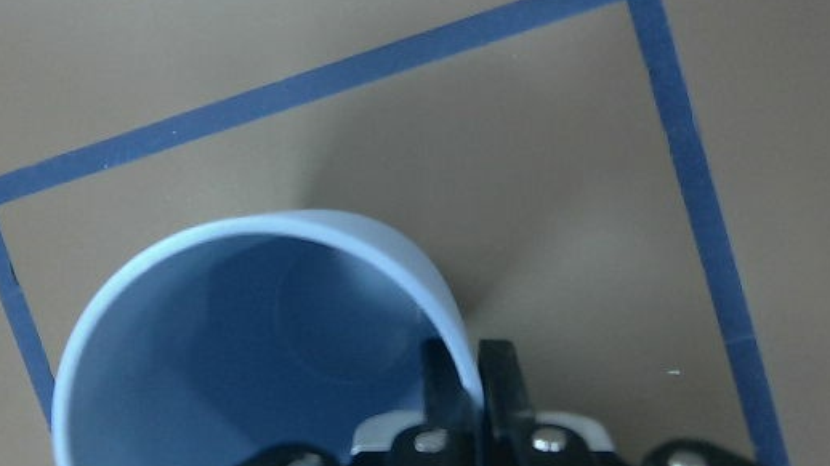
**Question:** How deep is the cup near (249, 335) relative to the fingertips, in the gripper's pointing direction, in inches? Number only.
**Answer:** 2

